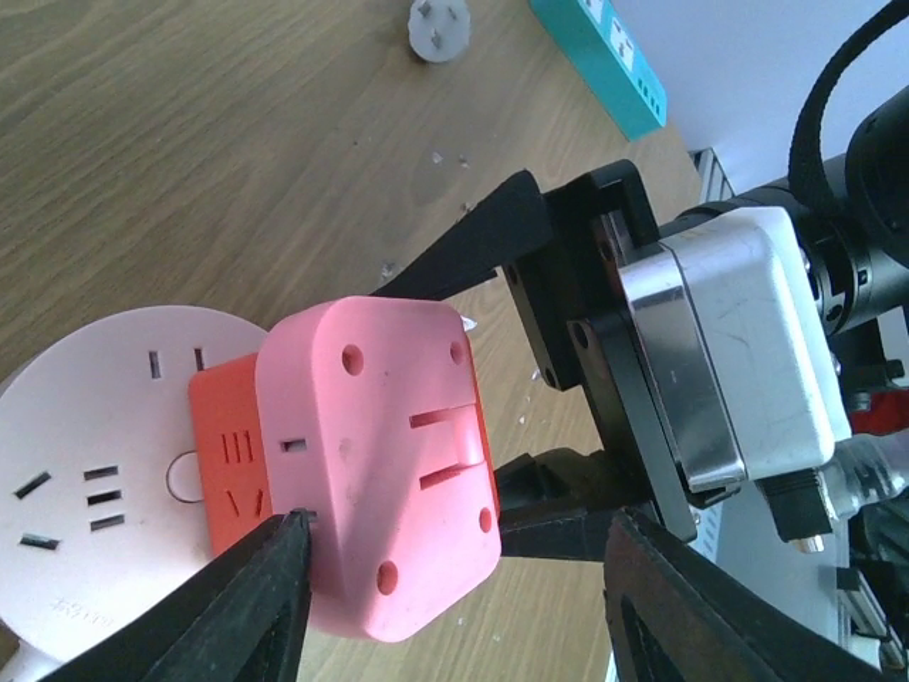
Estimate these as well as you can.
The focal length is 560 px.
- Does `assert z(the pink plug block seen at (371, 418)) <= z(the white round socket disc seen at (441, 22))` pass, with z the distance along the camera's optical axis?
= yes
- Going to the teal power strip and then back again, does the gripper move rightward first, in the camera's view?
= yes
- Along the camera's left-right direction, which way would the white round socket disc have to move to get closer to the teal power strip: left or right?
= right
- Suppose the pink plug block seen at (371, 418) were placed in the teal power strip's spot. Would it appear larger in the camera image than it does now?
= no
